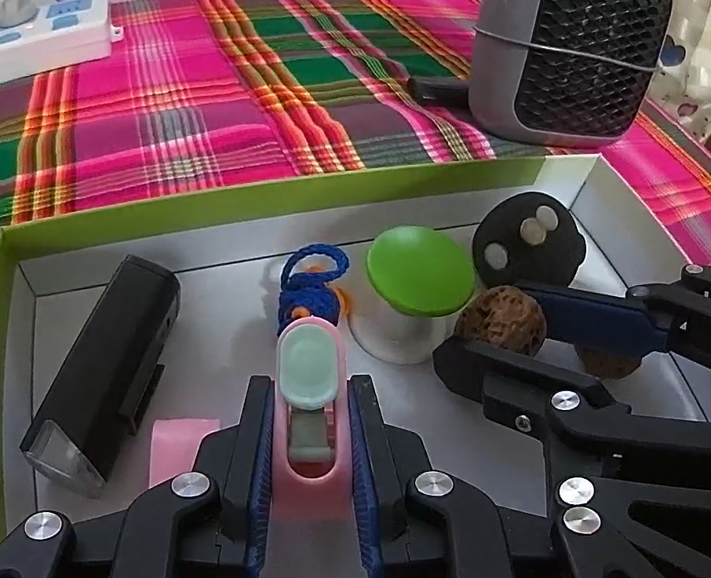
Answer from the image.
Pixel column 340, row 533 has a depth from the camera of 11.7 centimeters.
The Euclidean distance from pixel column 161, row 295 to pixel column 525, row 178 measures 14.5 centimeters.
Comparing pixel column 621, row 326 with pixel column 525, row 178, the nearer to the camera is pixel column 621, row 326.
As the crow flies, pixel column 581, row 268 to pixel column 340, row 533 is 14.6 centimeters.
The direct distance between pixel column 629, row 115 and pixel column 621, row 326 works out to 17.2 centimeters.
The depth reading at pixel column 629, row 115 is 23.7 centimeters.
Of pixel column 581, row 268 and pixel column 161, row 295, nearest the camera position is pixel column 161, row 295.
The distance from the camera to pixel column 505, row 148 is 24.0 centimeters.
